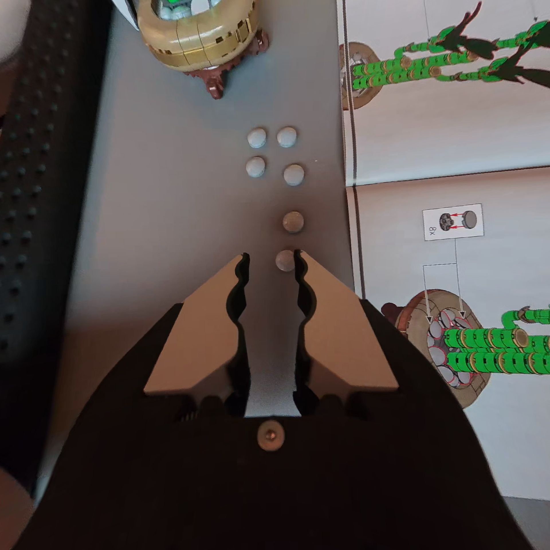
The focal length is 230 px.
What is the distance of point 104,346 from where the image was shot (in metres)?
0.189

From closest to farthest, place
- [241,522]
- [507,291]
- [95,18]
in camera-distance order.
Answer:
1. [241,522]
2. [507,291]
3. [95,18]

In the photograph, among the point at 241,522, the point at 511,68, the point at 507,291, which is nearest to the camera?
the point at 241,522

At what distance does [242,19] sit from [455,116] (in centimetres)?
16.7

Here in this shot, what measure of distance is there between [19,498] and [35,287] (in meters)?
0.149

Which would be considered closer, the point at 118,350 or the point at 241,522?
the point at 241,522

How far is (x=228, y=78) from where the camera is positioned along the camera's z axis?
0.216m

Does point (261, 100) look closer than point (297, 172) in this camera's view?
No

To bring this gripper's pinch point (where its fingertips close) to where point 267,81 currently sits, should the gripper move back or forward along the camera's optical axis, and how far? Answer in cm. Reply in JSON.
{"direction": "forward", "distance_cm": 5.4}

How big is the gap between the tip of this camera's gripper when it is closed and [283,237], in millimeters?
31

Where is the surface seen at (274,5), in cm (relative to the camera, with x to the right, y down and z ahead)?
(0.0, -25.8, 22.1)

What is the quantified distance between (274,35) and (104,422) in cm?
30.6

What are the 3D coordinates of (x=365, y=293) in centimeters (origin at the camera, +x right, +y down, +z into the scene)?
(6.2, 1.3, 15.9)

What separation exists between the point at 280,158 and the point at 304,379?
17.4cm

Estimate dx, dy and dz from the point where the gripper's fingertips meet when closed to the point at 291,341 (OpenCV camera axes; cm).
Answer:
(1.3, 6.0, 1.0)

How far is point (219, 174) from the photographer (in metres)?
0.199

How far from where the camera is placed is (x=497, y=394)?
135 mm

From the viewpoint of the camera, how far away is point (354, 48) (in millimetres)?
195

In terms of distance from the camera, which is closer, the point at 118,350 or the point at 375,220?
the point at 375,220

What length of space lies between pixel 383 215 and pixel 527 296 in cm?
9.7

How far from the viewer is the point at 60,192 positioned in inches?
8.14

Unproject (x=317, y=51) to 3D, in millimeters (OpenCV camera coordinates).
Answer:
(38, -197, 203)

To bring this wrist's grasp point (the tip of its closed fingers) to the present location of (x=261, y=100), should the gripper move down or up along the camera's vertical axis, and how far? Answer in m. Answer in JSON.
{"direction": "up", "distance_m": 0.141}

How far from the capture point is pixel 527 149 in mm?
151

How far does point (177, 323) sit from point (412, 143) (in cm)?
19.5

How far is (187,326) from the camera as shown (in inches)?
3.26

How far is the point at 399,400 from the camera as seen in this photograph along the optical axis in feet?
0.198
